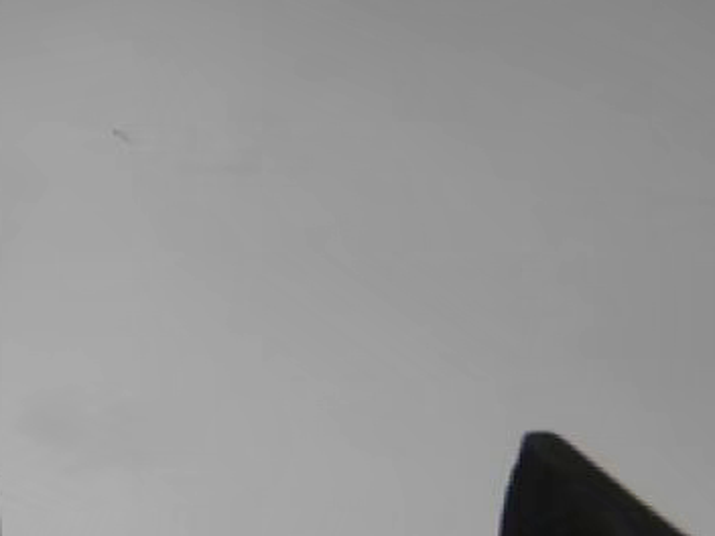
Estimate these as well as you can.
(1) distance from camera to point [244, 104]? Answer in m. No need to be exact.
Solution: 0.49 m
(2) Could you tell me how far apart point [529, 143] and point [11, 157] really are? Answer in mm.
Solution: 245 mm
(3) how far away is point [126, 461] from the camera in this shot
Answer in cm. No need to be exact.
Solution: 36 cm
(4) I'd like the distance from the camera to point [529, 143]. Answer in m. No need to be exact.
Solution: 0.50 m
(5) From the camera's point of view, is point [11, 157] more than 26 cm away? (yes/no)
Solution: yes
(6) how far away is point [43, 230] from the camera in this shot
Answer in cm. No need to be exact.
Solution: 42 cm
